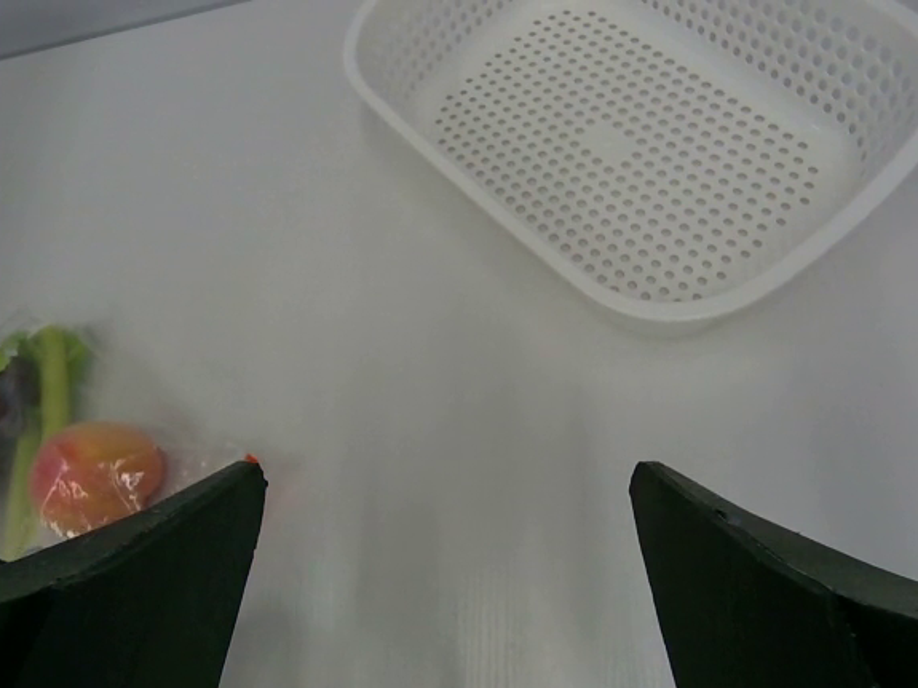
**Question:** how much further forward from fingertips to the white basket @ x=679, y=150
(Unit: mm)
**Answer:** It's 325 millimeters.

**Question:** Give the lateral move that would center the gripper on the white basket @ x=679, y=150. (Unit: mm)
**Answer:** About 157 millimeters to the right, I think.

